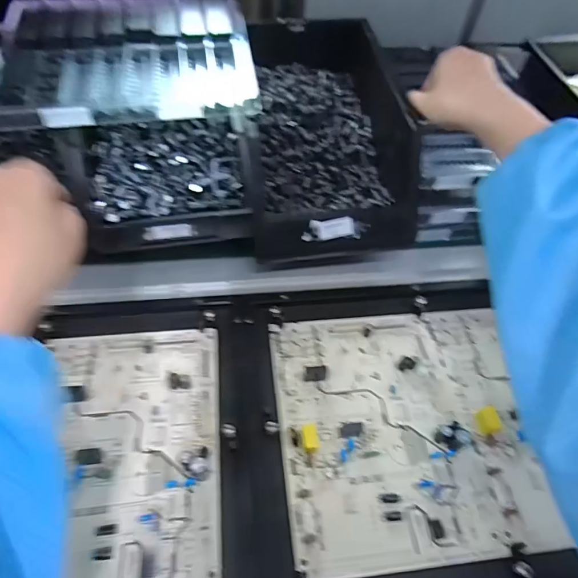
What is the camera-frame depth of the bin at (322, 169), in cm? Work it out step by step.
Edges: (331, 19), (331, 257)
Actual size across the line of sight ≈ 24.2 cm
Size in pixels = 257 - 19 = 238 px
Focal length ≈ 420 px
Depth = focal length · actual size / size in pixels = 420 · 24.2 / 238 = 42.7 cm
